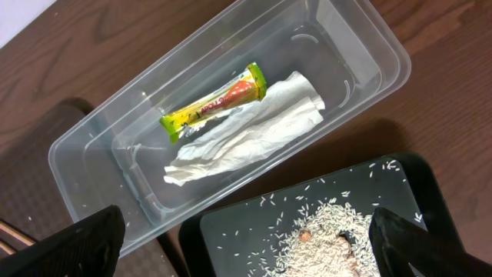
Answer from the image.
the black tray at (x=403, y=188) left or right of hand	right
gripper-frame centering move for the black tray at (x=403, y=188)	17.3 cm to the right; 9.1 cm down
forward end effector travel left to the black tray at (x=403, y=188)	15.0 cm
